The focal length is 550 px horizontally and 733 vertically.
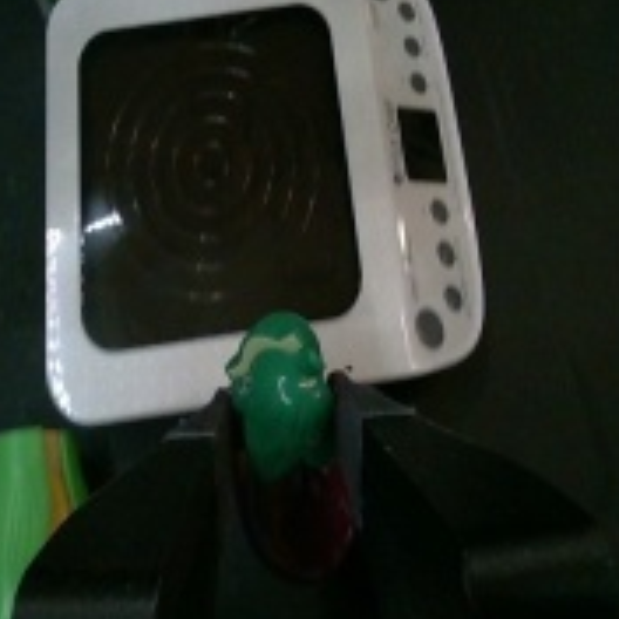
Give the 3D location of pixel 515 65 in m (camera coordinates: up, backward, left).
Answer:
(0.093, -0.288, -0.104)

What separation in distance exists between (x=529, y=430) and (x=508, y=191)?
0.283ft

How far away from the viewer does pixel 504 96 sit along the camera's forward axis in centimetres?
28.4

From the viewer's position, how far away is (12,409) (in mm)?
231

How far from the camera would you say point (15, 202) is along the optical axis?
0.831ft

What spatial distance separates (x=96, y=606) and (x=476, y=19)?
289 mm

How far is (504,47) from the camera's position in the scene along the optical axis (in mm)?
291

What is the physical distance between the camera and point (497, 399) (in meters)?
0.245

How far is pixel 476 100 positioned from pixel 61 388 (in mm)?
219

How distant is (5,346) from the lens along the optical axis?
0.781 ft

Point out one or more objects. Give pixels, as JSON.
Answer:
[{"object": "white stove", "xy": [240, 167]}]

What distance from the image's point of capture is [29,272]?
0.808 feet

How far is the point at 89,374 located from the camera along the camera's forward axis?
0.668 feet

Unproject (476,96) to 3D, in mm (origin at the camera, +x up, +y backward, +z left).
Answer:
(80, -282, -83)

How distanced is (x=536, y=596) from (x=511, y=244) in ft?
0.681
